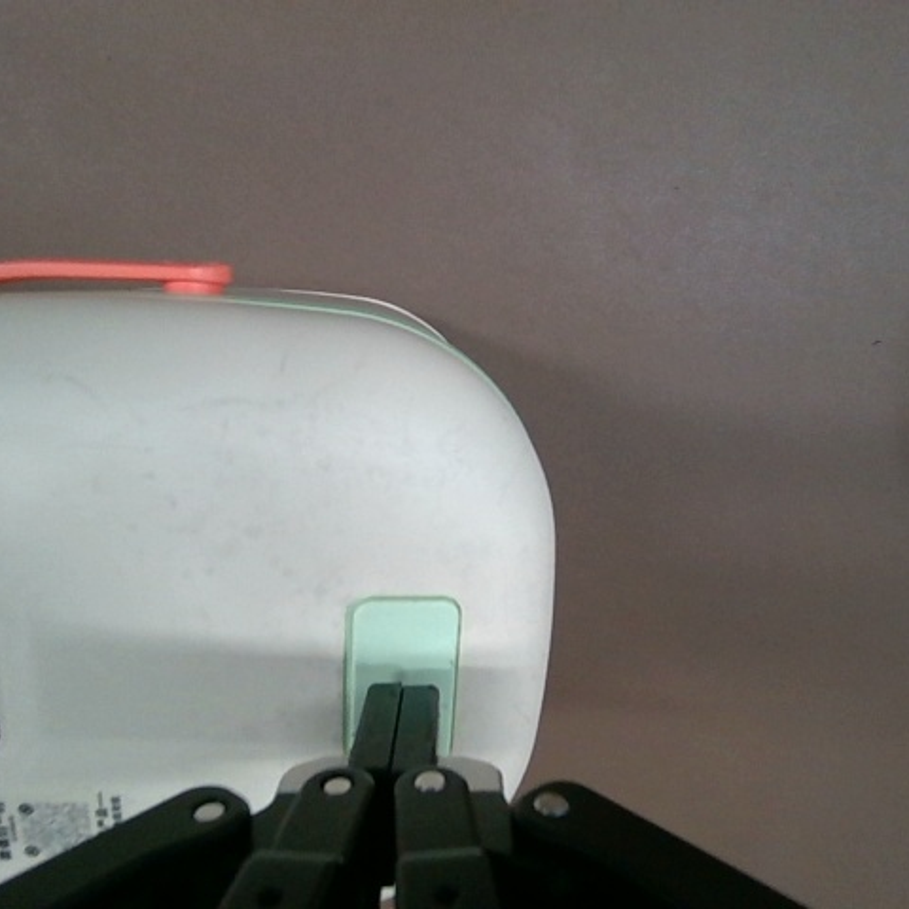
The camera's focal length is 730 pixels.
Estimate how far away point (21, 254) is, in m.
0.307
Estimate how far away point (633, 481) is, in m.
0.357
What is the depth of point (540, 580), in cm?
17.5
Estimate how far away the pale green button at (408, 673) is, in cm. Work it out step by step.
True span ≈ 2.6 cm
Edge pixels: (345, 672), (457, 674)
Apparent span = √((457 − 345)² + (674 − 672)²) = 112 px
Distance = focal length × true span / apparent span = 730 × 2.6 / 112 = 16.9 cm
